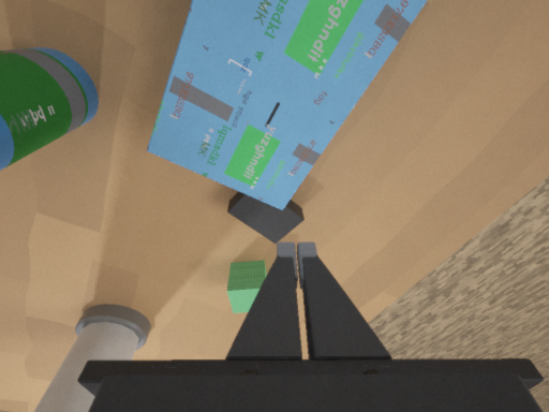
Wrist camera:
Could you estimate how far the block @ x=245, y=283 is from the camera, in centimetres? 28.3 cm
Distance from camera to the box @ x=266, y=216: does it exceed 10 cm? yes
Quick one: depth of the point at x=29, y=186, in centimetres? 24.4 cm
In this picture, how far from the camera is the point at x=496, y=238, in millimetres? 1204 mm
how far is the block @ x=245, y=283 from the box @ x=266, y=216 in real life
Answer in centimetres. 8.6 cm
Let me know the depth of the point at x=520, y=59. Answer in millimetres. 199 mm
